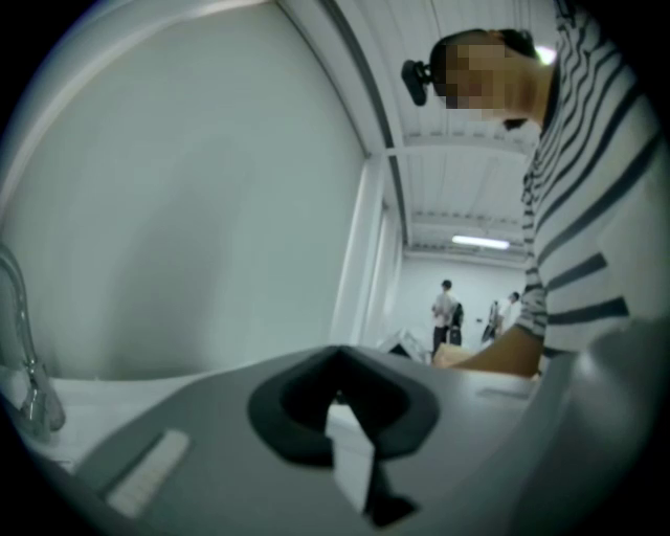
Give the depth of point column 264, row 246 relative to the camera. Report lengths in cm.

56.0 centimeters

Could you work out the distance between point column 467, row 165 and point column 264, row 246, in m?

2.353 meters

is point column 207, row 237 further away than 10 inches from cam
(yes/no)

yes

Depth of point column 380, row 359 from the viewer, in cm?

8.1 centimeters

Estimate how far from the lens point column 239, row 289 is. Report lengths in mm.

482 millimeters

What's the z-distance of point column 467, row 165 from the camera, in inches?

54.4 inches

